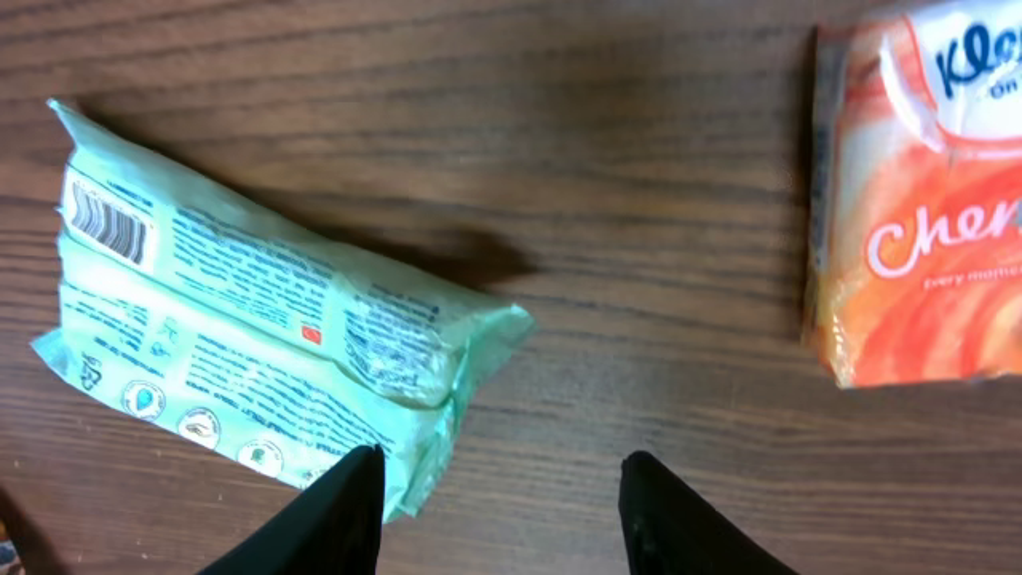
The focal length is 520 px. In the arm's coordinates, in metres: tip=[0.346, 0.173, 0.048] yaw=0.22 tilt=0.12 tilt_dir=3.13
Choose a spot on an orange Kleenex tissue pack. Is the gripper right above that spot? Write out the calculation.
Orange Kleenex tissue pack: pixel (914, 296)
Going straight down, the gripper lands at: (528, 341)
Offset right in the image ≈ 0.077 m
Offset up in the image ≈ 0.029 m
Image right, in the arm's axes = (cos(yaw), sin(yaw)) = (cos(0.22), sin(0.22)) = (0.976, 0.218)
Image up, in the arm's axes = (-sin(yaw), cos(yaw)) = (-0.218, 0.976)
Move = offset right * image right + offset up * image up = 0.077 * (0.976, 0.218) + 0.029 * (-0.218, 0.976) = (0.069, 0.045) m
New position = tip + move = (0.346, 0.173) + (0.069, 0.045) = (0.415, 0.218) m
Length of the move = sqrt(0.069^2 + 0.045^2) = 0.082 m
Lined up (within 0.02 m)? 0.082 >= 0.02, so no
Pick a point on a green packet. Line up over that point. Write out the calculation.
Green packet: pixel (285, 345)
Going straight down, the gripper lands at: (528, 341)
Offset right in the image ≈ -0.062 m
Offset up in the image ≈ 0.004 m
Image right, in the arm's axes = (cos(yaw), sin(yaw)) = (cos(0.22), sin(0.22)) = (0.976, 0.218)
Image up, in the arm's axes = (-sin(yaw), cos(yaw)) = (-0.218, 0.976)
Move = offset right * image right + offset up * image up = -0.062 * (0.976, 0.218) + 0.004 * (-0.218, 0.976) = (-0.061, -0.010) m
New position = tip + move = (0.346, 0.173) + (-0.061, -0.010) = (0.285, 0.163) m
Length of the move = sqrt((-0.061)^2 + (-0.010)^2) = 0.062 m
Lined up to begin with (within 0.02 m)? 0.062 >= 0.02, so no
